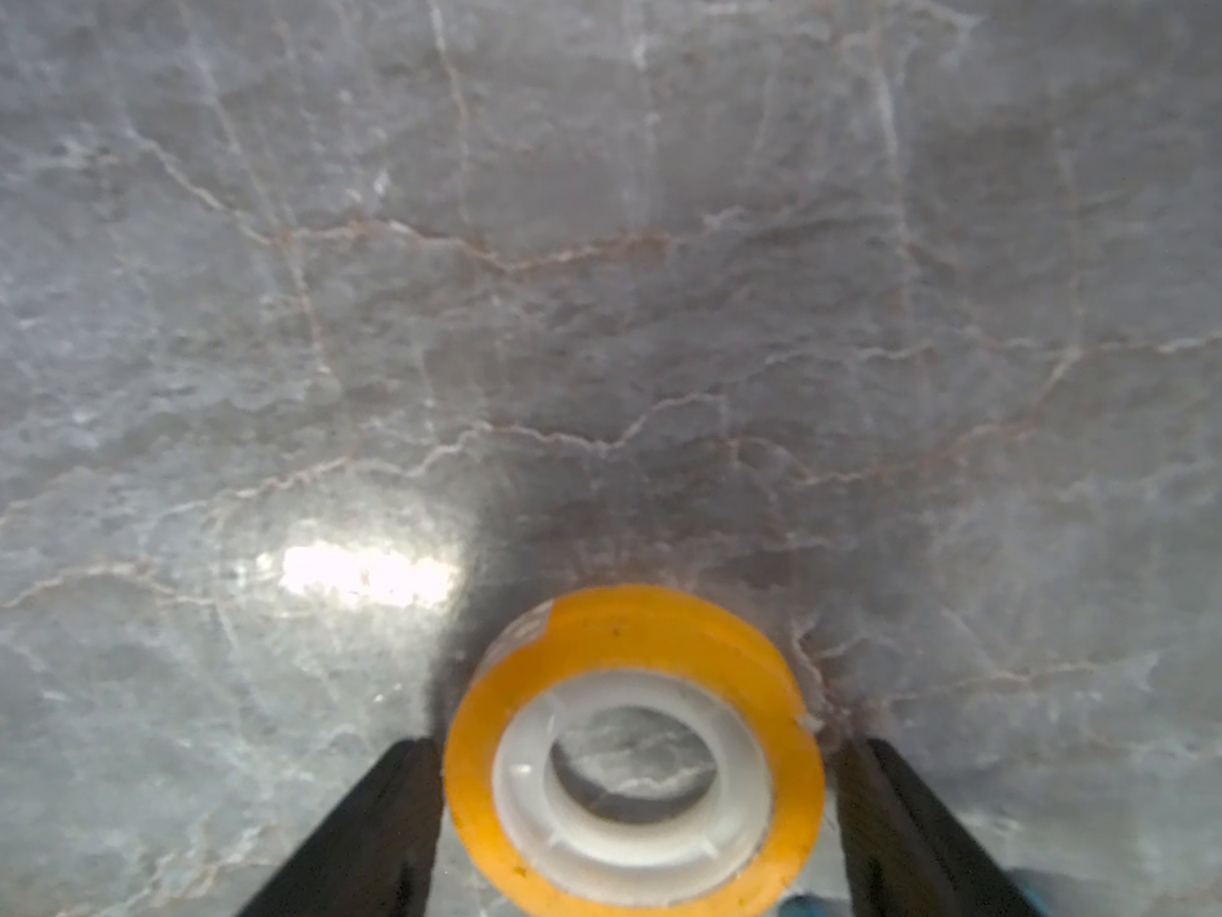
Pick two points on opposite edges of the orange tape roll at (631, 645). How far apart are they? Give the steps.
Physical size ≈ 5.3 cm
Edge pixels: (472, 684), (809, 853)
Size in the image = √((809 − 472)² + (853 − 684)²) = 377 px
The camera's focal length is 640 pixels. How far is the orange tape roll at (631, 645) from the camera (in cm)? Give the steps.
Distance from the camera = focal length × physical size / size in the image = 640 × 5.3 / 377 = 9.0 cm
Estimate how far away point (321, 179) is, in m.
0.078
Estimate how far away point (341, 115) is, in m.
0.076
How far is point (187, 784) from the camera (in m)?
0.105
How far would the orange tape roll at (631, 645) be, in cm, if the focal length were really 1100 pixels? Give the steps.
Distance from the camera = focal length × physical size / size in the image = 1100 × 5.3 / 377 = 15.5 cm
